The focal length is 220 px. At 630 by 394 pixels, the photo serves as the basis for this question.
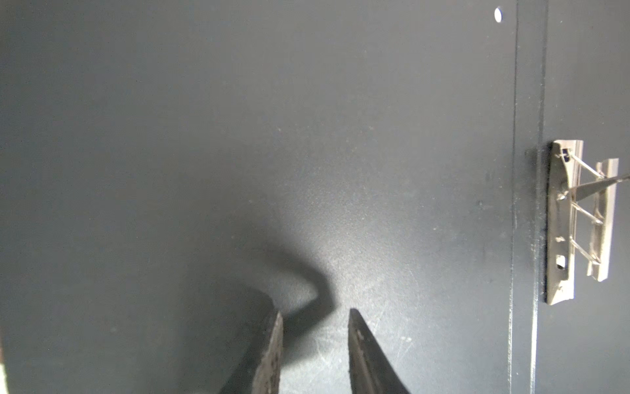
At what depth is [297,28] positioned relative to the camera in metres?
0.091

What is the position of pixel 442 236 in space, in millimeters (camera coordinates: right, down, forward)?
(68, 20, 118)

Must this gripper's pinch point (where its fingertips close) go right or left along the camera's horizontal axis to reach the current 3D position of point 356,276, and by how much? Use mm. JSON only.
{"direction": "right", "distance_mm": 21}

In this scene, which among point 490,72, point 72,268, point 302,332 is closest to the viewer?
point 72,268

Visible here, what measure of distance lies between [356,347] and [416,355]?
6.7 centimetres

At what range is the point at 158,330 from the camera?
0.083 m

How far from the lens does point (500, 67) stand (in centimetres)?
12.2

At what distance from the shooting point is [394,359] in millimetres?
114

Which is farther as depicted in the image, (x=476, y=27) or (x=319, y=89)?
(x=476, y=27)

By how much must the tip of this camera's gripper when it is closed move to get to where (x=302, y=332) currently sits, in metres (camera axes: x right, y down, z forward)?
(-0.005, 0.006, 0.005)

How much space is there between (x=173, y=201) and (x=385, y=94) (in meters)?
0.099

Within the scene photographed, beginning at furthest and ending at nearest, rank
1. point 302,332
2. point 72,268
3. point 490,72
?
point 490,72 > point 302,332 > point 72,268

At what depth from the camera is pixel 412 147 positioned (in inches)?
4.30

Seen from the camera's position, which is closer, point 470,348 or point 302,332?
point 302,332

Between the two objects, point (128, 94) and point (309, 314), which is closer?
point (128, 94)

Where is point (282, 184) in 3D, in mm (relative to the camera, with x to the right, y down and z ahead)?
(-13, -4, 92)

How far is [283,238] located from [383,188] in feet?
0.169

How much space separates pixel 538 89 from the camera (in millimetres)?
131

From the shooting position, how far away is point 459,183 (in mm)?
119

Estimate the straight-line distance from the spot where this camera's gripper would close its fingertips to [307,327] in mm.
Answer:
7

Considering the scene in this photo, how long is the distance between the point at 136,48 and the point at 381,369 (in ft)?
0.406

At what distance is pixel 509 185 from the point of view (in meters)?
0.129

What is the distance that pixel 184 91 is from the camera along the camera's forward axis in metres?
0.081

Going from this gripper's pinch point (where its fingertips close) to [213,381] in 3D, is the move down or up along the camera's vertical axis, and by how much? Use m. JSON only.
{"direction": "down", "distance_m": 0.019}

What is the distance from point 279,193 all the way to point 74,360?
88mm

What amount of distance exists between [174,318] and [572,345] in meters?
0.253

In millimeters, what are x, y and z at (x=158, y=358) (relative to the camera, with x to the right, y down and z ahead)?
(-59, 57, 83)
